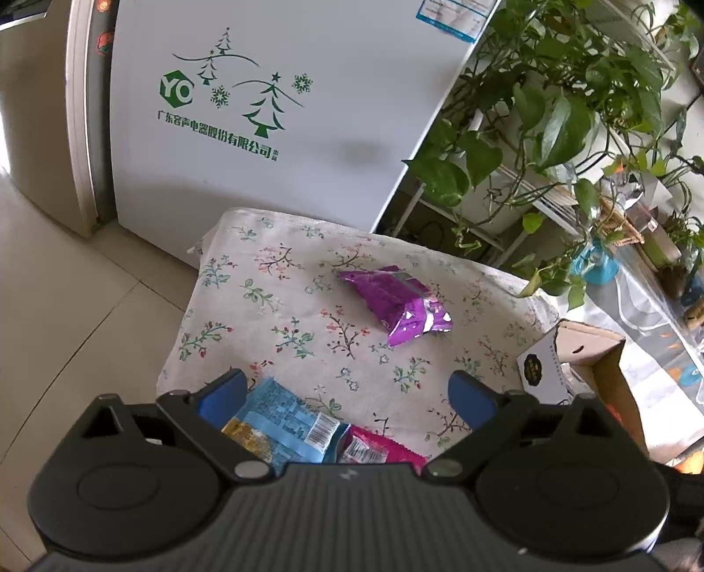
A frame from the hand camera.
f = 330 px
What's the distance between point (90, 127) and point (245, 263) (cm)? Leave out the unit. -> 48.0
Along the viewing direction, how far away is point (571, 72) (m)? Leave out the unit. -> 0.252
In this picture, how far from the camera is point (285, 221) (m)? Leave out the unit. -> 0.400
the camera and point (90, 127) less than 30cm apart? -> no
